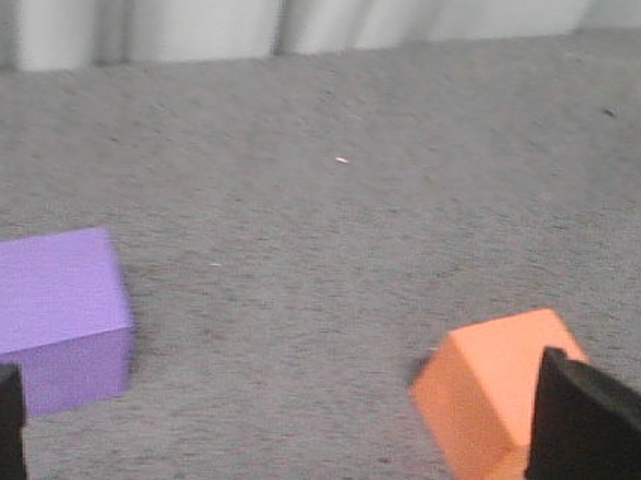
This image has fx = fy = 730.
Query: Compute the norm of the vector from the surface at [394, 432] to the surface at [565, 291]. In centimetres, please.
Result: Straight line: 16.2 cm.
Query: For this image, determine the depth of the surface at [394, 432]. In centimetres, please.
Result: Close to 37.7 cm.
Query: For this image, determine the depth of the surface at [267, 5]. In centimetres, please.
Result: Roughly 53.8 cm.
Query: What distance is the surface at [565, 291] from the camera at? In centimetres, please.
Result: Approximately 47.1 cm.
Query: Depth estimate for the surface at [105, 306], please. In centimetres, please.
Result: Looks like 31.9 cm.
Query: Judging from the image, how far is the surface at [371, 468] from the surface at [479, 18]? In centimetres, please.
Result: Around 43.0 cm, point to point.
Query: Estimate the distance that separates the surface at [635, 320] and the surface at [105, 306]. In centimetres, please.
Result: roughly 32.4 cm
